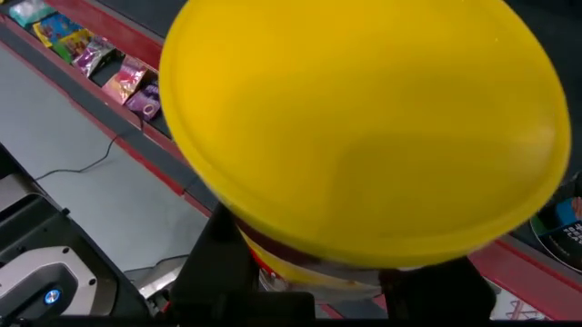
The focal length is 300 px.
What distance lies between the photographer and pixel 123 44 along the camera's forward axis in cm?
39.8

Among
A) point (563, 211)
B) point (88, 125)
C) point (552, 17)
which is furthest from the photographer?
point (88, 125)

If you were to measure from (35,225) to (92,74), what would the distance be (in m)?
0.686

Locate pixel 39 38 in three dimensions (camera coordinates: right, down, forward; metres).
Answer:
(-0.806, -0.409, 0.971)

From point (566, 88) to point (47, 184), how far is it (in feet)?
5.505

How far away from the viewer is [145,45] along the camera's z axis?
14.59 inches

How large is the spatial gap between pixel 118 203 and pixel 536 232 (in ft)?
4.487

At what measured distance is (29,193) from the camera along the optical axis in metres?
0.395

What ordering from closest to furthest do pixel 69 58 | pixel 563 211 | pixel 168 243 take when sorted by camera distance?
pixel 563 211
pixel 69 58
pixel 168 243

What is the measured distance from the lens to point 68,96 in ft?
4.663

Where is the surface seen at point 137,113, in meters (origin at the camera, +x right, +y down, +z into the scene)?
(-0.419, -0.140, 0.830)

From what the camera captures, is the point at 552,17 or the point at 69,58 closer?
the point at 552,17

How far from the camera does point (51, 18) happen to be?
1.010 meters

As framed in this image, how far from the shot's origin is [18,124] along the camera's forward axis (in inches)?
56.70

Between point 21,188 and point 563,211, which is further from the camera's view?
point 21,188

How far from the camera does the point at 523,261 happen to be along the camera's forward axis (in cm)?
20.8

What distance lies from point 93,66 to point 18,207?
677mm

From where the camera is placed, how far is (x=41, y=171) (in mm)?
1332

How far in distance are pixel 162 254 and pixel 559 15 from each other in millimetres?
1235

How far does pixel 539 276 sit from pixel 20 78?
209.9 centimetres

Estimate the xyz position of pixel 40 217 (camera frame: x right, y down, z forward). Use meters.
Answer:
(-0.323, 0.069, 0.390)

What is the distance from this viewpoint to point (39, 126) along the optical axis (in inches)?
56.19

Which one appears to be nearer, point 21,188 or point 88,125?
point 21,188
